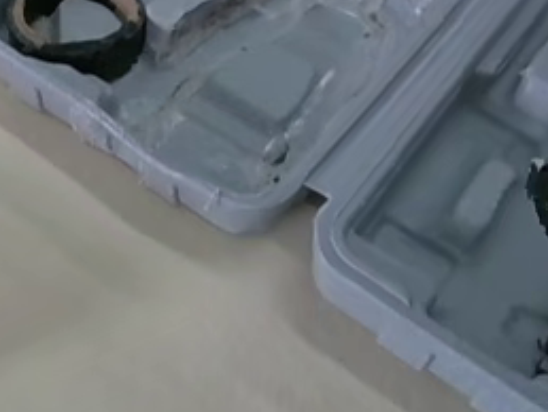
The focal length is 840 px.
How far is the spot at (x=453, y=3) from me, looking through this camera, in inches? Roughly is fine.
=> 11in.
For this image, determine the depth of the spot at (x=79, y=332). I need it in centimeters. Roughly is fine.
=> 21cm.
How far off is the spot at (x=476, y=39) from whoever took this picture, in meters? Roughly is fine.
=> 0.26m.
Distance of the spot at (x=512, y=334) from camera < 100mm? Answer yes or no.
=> No.
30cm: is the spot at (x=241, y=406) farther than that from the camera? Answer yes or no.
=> No.
